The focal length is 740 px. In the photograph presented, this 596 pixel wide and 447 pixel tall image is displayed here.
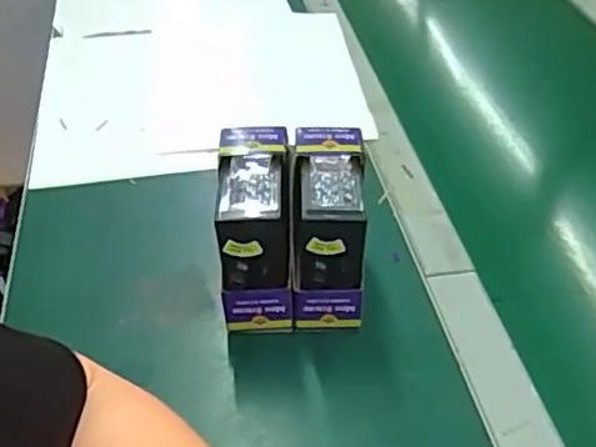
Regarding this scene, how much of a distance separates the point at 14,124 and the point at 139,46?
0.897 m

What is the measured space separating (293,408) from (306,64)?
519 mm

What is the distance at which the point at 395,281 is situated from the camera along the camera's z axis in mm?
540

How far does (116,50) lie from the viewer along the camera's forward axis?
2.622 feet

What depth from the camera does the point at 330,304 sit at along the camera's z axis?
0.480 m

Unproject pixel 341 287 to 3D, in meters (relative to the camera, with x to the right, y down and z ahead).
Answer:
(0.028, 0.041, 0.470)

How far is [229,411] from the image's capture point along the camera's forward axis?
45.2 centimetres

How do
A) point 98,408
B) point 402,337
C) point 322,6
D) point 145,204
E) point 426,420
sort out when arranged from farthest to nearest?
point 322,6, point 145,204, point 402,337, point 426,420, point 98,408

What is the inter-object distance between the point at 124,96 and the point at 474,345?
0.414 metres

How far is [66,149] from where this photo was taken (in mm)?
706

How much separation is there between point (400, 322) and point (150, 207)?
0.230m

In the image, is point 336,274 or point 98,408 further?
point 336,274

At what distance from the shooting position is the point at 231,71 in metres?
0.965

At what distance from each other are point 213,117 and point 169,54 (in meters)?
0.103

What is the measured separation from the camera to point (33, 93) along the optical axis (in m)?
1.563

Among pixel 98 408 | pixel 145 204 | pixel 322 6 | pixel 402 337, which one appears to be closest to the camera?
pixel 98 408

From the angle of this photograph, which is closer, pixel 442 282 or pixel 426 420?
pixel 426 420

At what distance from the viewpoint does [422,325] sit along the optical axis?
50.7cm

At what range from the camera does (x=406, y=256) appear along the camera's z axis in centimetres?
55.5

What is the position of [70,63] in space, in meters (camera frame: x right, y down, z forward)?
(-0.238, -0.168, 0.787)

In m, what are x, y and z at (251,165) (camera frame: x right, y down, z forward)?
(-0.030, -0.038, 0.483)

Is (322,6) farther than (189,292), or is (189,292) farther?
(322,6)

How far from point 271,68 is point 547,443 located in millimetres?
612
